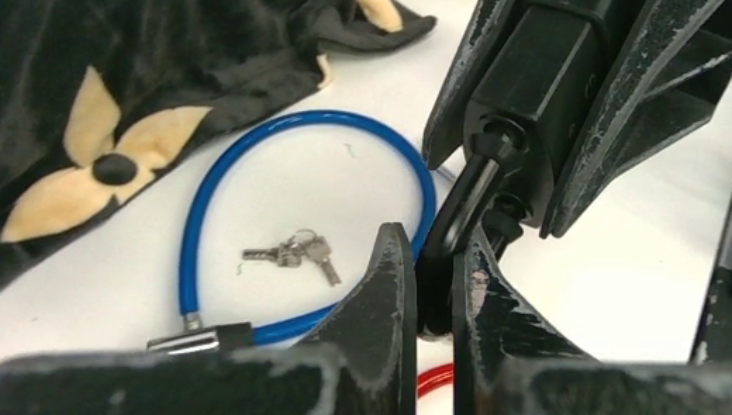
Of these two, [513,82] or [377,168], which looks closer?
[513,82]

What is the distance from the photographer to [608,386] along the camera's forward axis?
1.32 inches

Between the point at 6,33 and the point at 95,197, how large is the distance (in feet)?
0.409

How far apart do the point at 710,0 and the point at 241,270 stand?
1.196 ft

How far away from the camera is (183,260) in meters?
0.428

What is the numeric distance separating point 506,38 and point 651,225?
40.2cm

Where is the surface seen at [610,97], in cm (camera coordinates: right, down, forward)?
(5.6, -2.5, 13.1)

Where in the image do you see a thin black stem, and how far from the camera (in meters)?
(462, 201), 0.128 meters

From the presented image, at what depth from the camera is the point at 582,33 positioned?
13.0cm

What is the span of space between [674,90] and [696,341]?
1.108 ft

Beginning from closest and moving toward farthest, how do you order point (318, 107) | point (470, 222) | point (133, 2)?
point (470, 222) < point (133, 2) < point (318, 107)

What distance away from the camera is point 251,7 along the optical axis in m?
0.505

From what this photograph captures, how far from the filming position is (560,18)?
0.434ft

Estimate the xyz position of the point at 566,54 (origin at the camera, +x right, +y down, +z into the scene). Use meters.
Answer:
(0.044, -0.034, 0.129)

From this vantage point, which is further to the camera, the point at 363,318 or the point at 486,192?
the point at 486,192

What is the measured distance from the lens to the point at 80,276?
0.428m

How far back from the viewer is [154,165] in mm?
472

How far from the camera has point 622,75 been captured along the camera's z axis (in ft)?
0.428
